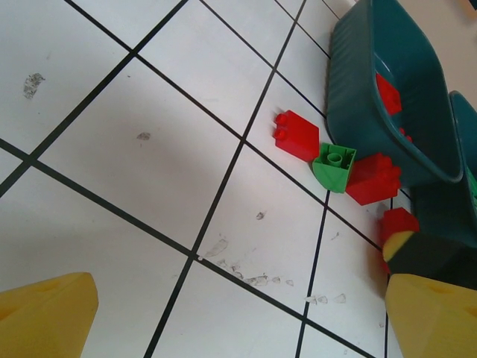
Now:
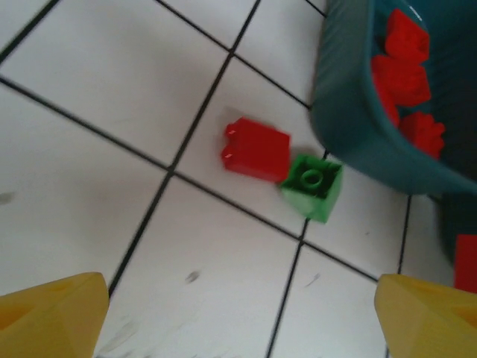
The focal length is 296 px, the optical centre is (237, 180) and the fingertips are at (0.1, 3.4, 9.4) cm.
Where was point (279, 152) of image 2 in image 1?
[312, 137]
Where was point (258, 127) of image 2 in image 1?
[299, 118]
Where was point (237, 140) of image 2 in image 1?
[287, 124]
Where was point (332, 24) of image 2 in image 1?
[338, 62]
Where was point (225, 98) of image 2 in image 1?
[273, 99]
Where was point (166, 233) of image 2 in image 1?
[242, 181]
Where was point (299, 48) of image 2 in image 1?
[315, 75]
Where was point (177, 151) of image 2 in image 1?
[245, 127]
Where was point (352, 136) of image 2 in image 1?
[361, 131]
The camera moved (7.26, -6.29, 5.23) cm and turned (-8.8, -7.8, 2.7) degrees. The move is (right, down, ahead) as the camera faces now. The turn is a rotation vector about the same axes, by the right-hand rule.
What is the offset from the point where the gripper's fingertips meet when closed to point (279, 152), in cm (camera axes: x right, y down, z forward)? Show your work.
In image 1: (312, 137)
Lens distortion: small
With the camera's turn undone = (312, 137) rotated by (8.8, 7.8, -2.7) degrees = (357, 81)
Disparity in x = 357 - 279 = 78 px
Pixels from centre = 357 - 237 = 120 px
Depth = (focal length * move right - pixels from centre * move ahead) / disparity = (296 * 7.26 - 120 * 5.23) / 78 = (2148.96 - 627.6) / 78 = 1521.36 / 78 = 19.5 cm
Right of the camera = (x - centre x) * depth / focal length = (279 - 237) * 19.5 / 296 = 2.8 cm
Down from the camera = (y - centre y) * depth / focal length = (152 - 180) * 19.5 / 296 = -1.8 cm
Offset = (right, down, depth) - fingertips = (2.8, -1.8, 19.5) - (0.1, 3.4, 9.4) = (2.7, -5.2, 10.1) cm
Is that point where the fingertips would close? no
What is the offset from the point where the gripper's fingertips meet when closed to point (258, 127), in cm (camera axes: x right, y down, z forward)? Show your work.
In image 1: (299, 118)
Lens distortion: small
With the camera's turn undone = (299, 118) rotated by (8.8, 7.8, -2.7) degrees = (342, 61)
Disparity in x = 342 - 258 = 84 px
Pixels from centre = 342 - 237 = 105 px
Depth = (focal length * move right - pixels from centre * move ahead) / disparity = (296 * 7.26 - 105 * 5.23) / 84 = (2148.96 - 549.15) / 84 = 1599.81 / 84 = 19.0 cm
Right of the camera = (x - centre x) * depth / focal length = (258 - 237) * 19.0 / 296 = 1.3 cm
Down from the camera = (y - centre y) * depth / focal length = (127 - 180) * 19.0 / 296 = -3.4 cm
Offset = (right, down, depth) - fingertips = (1.3, -3.4, 19.0) - (0.1, 3.4, 9.4) = (1.2, -6.8, 9.6) cm
Is that point where the fingertips would close? no
